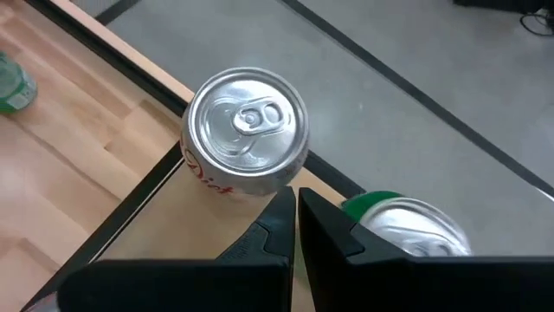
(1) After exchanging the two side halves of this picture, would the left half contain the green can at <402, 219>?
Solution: Yes.
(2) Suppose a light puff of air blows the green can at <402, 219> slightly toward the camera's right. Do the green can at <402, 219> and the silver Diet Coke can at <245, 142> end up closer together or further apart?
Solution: Further apart.
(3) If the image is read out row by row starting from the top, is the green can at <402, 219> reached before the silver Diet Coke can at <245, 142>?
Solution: No.
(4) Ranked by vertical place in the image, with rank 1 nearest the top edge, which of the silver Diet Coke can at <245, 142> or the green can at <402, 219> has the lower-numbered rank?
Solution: The silver Diet Coke can.
